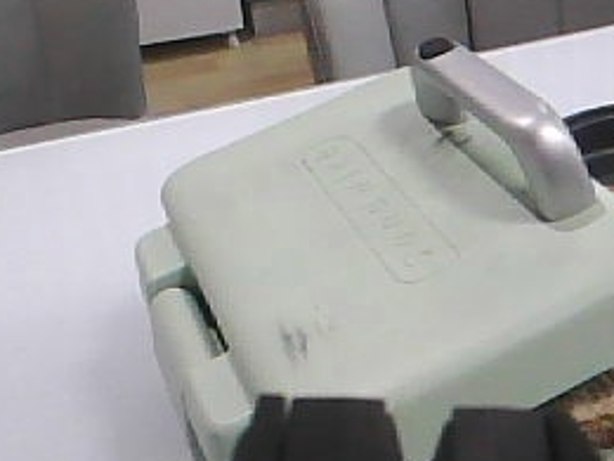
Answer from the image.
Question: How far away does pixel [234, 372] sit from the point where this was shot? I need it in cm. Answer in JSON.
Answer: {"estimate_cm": 45.6}

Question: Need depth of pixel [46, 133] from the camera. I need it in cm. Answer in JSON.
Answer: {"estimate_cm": 176.1}

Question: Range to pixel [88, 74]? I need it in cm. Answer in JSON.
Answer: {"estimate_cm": 177.2}

